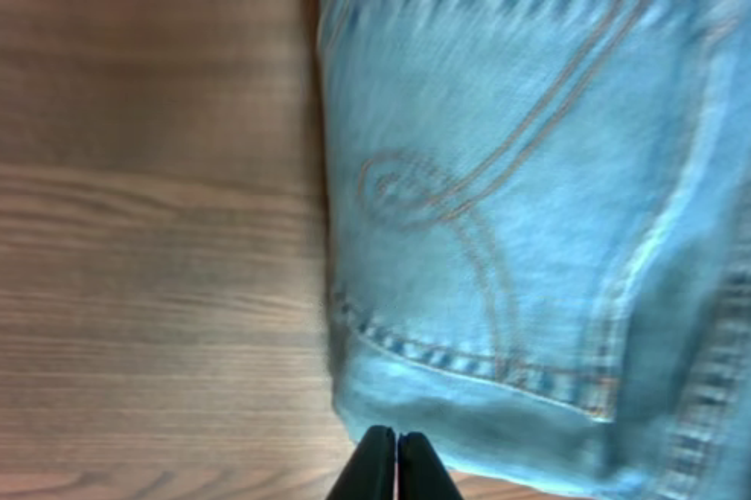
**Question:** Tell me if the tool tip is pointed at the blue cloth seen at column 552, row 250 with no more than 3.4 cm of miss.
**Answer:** No.

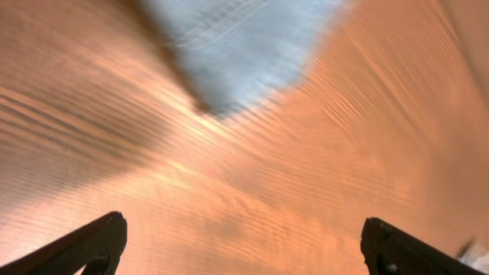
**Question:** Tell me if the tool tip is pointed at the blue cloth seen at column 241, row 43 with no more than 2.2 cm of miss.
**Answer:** No.

